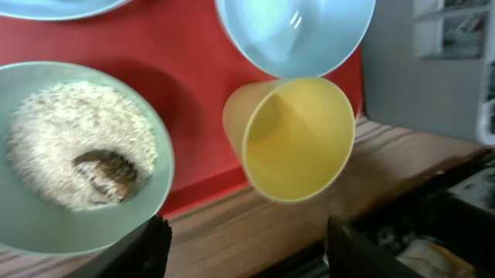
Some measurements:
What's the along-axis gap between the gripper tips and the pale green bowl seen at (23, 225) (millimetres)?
52 mm from the fingertips.
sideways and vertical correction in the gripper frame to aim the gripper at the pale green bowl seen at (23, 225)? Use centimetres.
You'd move 14.9 cm to the left and 5.2 cm down.
